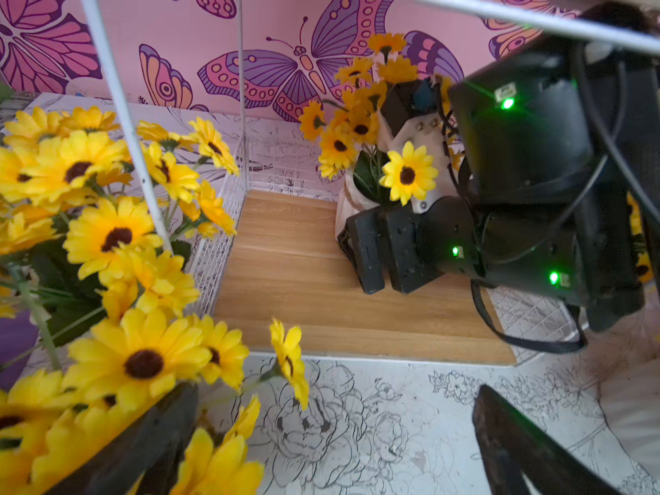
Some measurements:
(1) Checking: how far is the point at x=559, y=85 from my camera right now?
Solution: Close to 9.8 centimetres.
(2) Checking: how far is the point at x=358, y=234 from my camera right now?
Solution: Close to 22.3 centimetres.
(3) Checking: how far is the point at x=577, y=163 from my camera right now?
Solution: Close to 10.6 centimetres.
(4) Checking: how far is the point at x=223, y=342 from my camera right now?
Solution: Close to 13.3 centimetres.
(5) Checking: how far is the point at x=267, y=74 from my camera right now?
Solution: Close to 46.9 centimetres.
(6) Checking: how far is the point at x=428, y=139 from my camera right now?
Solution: Close to 20.3 centimetres.
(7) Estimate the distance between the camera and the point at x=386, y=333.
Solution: Approximately 27.1 centimetres.
